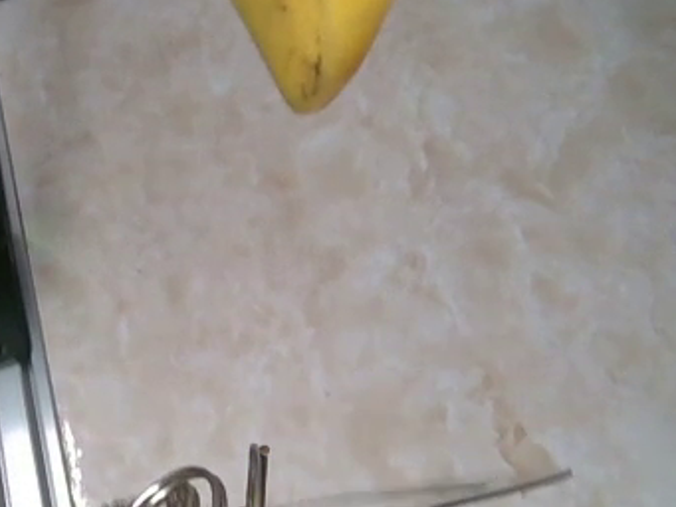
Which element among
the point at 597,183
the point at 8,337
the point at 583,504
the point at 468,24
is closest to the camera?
the point at 583,504

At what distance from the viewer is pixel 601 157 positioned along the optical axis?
1.906 feet

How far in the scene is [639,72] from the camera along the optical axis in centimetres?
61.5

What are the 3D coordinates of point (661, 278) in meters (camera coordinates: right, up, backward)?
(0.209, -0.017, -0.536)

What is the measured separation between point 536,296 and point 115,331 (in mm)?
285

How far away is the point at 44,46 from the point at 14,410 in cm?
32.2

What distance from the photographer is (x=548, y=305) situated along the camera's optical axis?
529mm

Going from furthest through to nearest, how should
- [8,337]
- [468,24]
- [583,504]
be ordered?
[468,24]
[8,337]
[583,504]

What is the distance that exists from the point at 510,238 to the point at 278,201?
0.164 meters

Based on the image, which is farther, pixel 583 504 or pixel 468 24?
pixel 468 24

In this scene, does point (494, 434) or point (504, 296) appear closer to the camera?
point (494, 434)

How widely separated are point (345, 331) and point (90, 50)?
0.333m

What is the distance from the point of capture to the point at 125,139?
1.977 ft

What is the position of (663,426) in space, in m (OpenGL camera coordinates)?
(0.195, -0.106, -0.491)

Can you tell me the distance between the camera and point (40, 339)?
0.527 meters

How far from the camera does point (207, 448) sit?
19.25 inches

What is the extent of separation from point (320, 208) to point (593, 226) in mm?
187

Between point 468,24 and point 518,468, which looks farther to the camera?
point 468,24

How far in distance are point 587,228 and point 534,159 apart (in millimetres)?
64

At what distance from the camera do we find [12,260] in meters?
0.550

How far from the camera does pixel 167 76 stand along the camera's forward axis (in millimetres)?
630

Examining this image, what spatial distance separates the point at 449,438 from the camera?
0.490m

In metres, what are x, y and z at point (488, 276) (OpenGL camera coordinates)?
(0.100, -0.016, -0.540)
